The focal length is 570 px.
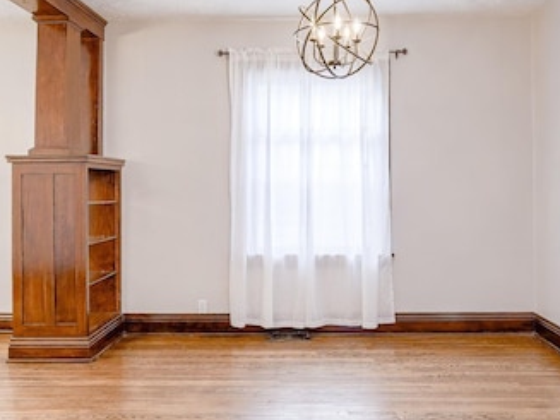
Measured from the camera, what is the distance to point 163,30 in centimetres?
521

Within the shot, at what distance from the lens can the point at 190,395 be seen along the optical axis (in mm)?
3701

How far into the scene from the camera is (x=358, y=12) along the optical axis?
4.89 meters

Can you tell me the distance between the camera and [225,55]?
16.9 feet

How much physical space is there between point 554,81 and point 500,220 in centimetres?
129

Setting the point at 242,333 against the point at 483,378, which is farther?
the point at 242,333

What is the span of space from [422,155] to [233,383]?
2605mm

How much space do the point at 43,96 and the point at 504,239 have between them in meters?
4.12

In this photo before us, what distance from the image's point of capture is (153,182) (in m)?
5.27

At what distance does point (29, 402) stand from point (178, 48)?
3158 millimetres

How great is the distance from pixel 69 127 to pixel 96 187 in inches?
24.6

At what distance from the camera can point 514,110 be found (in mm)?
5066

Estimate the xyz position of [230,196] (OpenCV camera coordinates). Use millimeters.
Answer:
(-447, -130, 5184)

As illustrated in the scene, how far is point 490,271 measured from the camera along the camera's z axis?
5130 mm

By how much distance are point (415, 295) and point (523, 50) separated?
243 cm

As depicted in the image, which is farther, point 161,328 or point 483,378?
point 161,328

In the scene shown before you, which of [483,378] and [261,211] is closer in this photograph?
[483,378]

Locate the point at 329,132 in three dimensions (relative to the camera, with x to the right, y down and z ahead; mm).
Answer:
(447, -693, 5047)

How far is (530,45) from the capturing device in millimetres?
5032

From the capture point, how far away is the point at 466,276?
5.15m

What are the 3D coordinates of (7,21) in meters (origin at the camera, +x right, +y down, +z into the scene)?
(-2.54, -1.76, 5.33)
